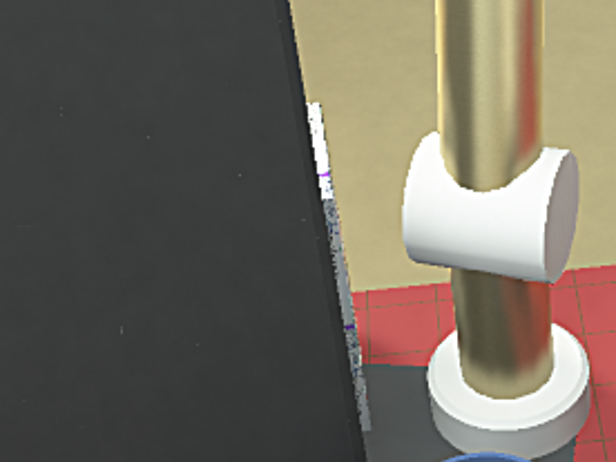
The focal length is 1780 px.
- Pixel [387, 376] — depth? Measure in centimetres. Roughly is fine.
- Around 112cm.
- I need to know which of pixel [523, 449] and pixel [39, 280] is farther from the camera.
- Pixel [523, 449].
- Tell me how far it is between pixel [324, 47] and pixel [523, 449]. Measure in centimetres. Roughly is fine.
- Around 191cm.
